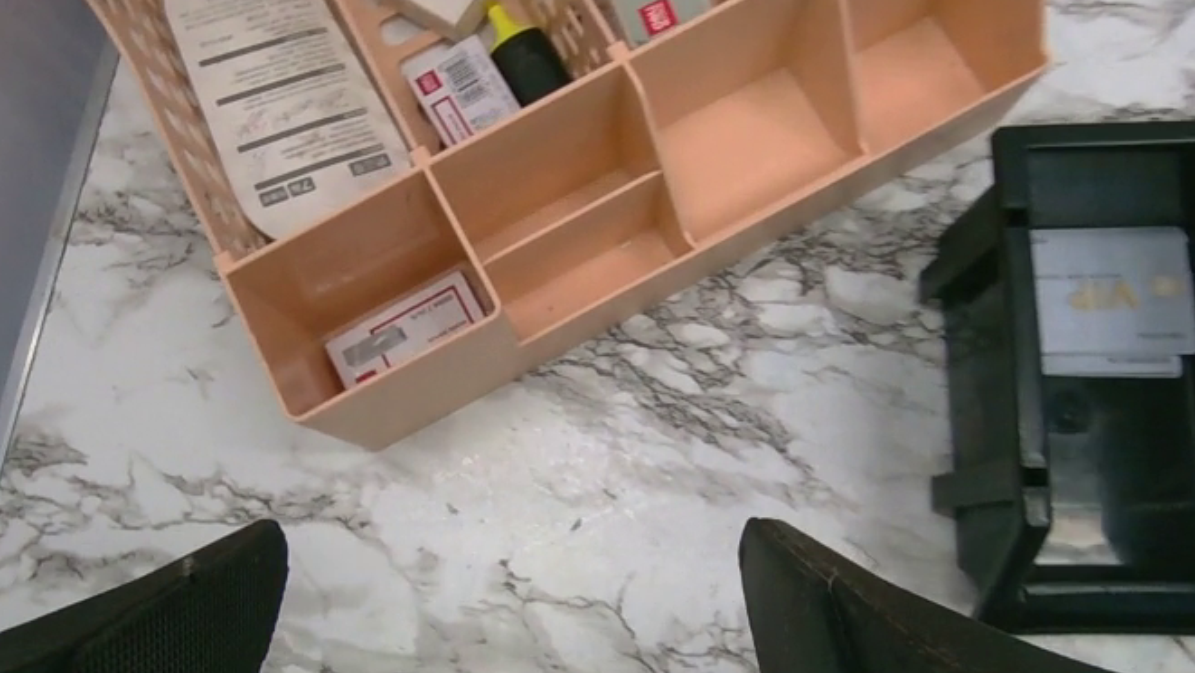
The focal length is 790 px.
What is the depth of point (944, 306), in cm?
33.4
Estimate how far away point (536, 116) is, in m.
0.28
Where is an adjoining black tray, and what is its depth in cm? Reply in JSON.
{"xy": [1154, 465], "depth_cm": 32.2}
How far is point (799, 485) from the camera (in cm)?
33.7
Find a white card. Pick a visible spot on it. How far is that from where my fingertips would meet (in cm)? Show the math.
Where the fingertips would meet: pixel (513, 536), depth ≈ 14.9 cm
White card: pixel (1110, 274), depth ≈ 32.8 cm
Ahead = object depth - fingertip depth = 32.8 - 14.9 = 17.9 cm
Right of the fingertips ≈ 24.4 cm
Down from the fingertips ≈ -8.8 cm
Distance = sqrt(ahead^2 + right^2 + down^2) = sqrt(17.9^2 + 24.4^2 + (-8.8)^2) = 31.5 cm
